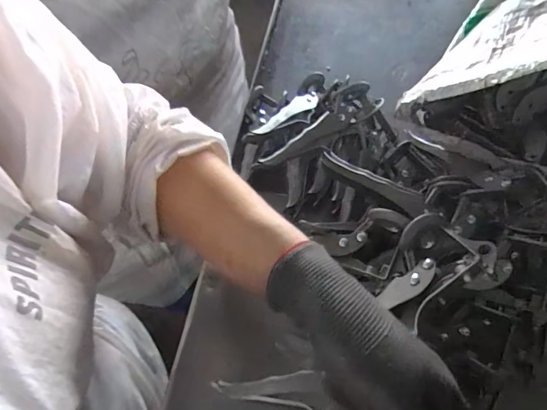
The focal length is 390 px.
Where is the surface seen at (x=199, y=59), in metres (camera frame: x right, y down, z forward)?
(-0.149, -0.293, 0.787)

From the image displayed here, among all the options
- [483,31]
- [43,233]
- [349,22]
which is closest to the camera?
[43,233]

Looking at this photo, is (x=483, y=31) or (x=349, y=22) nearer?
(x=483, y=31)

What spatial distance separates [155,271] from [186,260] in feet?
0.275

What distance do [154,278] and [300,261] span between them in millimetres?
897

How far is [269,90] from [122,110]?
0.378 metres

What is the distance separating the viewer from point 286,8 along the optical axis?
0.739m

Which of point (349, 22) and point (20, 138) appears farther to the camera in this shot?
point (349, 22)

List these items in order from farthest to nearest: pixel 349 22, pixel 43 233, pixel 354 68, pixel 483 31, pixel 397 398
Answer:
pixel 349 22, pixel 354 68, pixel 483 31, pixel 43 233, pixel 397 398

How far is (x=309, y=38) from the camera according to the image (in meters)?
0.662

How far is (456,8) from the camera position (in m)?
0.670

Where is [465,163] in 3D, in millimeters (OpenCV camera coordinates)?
(208, -45, 417)

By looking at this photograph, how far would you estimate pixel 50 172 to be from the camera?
210 millimetres

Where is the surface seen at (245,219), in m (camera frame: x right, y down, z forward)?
(-0.018, 0.010, 0.253)

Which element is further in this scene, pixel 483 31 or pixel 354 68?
pixel 354 68

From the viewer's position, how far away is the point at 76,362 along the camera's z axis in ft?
0.754

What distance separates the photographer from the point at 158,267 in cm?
102.5

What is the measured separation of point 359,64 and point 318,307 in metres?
0.484

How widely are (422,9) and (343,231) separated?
0.537m

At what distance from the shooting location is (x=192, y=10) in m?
0.731

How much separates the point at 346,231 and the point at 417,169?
14.6 cm

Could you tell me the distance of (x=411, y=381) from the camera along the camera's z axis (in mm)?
200

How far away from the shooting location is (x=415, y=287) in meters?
0.288
